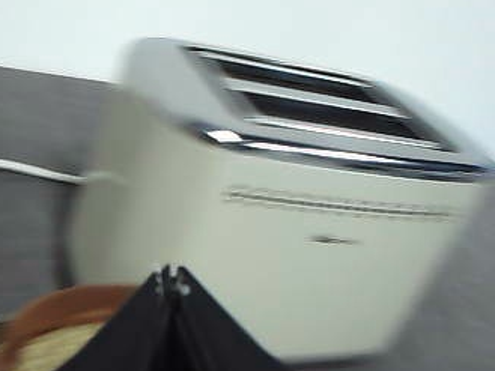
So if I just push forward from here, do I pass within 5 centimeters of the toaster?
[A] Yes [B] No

[B]

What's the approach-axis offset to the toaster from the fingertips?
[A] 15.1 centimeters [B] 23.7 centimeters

[B]

